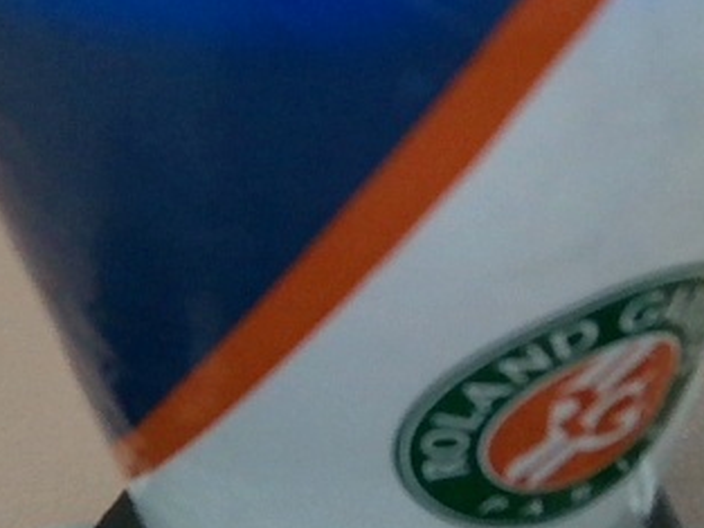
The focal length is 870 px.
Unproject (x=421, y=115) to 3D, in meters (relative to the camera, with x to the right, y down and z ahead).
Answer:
(0.005, -0.011, 0.061)

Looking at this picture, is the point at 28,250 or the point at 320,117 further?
the point at 28,250

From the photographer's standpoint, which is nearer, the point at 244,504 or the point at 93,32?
the point at 93,32

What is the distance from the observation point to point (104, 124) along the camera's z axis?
0.065m

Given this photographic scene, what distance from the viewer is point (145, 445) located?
92mm

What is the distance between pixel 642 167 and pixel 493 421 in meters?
0.027

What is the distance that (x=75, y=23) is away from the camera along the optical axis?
0.061 meters

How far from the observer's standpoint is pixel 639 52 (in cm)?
5.9

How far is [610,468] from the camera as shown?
0.090 meters

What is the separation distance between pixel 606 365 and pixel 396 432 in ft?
0.064

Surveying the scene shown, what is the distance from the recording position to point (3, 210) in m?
0.085

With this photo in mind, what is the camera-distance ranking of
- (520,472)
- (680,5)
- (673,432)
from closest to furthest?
(680,5), (520,472), (673,432)

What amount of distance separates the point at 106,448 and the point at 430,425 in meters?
0.137

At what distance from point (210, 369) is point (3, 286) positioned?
163 millimetres

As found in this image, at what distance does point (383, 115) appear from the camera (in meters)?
0.061

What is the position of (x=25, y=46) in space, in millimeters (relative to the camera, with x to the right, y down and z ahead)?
(-23, -16, 63)

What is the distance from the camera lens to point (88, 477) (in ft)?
0.640

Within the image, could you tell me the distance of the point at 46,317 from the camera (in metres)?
0.219

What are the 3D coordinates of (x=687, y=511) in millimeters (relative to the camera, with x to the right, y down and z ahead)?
(70, 51, 178)

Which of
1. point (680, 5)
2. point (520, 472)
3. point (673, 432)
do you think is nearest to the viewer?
point (680, 5)

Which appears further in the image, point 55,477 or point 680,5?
point 55,477

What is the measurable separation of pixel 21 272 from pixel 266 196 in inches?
7.01

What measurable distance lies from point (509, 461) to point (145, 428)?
0.116 feet
